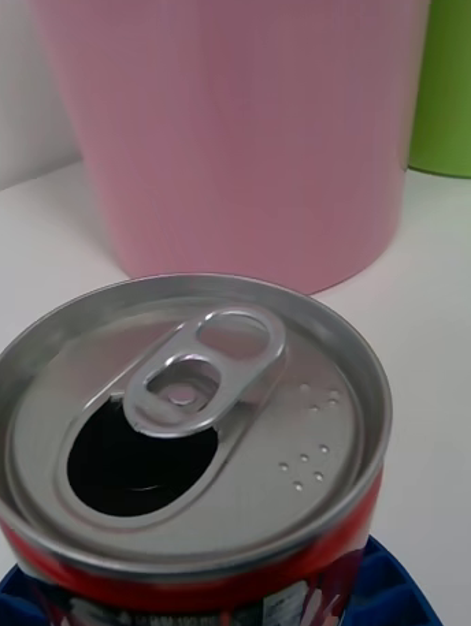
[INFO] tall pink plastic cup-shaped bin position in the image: <234, 81>
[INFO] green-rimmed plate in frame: N
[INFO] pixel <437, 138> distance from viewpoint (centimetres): 29.3
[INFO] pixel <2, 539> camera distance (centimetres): 16.5
